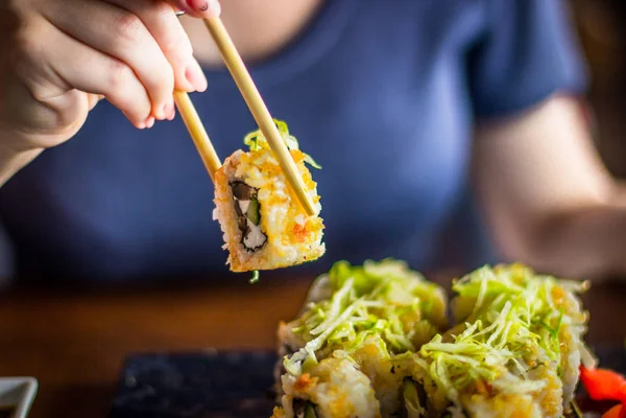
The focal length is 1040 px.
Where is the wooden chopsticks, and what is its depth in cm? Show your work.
Location: (256, 112)
Edge pixels: (206, 20), (308, 214)
Size in pixels = sqrt((308 - 206)^2 + (214 - 20)^2) = 219 px
Actual size ≈ 7.6 cm
Depth = focal length * actual size / size in pixels = 1040 * 7.6 / 219 = 36.1 cm
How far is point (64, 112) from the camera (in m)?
0.403
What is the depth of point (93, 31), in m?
0.375
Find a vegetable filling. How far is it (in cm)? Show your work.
Location: (248, 215)
Edge pixels: (240, 180), (256, 250)
Size in pixels = sqrt((256 - 240)^2 + (250 - 180)^2) = 72 px
Actual size ≈ 2.6 cm
Depth = focal length * actual size / size in pixels = 1040 * 2.6 / 72 = 37.6 cm
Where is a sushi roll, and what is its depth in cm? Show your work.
Location: (266, 208)
Edge pixels: (251, 133), (278, 268)
Size in pixels = sqrt((278 - 251)^2 + (268 - 133)^2) = 138 px
Actual size ≈ 4.9 cm
Depth = focal length * actual size / size in pixels = 1040 * 4.9 / 138 = 36.9 cm
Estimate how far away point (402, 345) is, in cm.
40.8
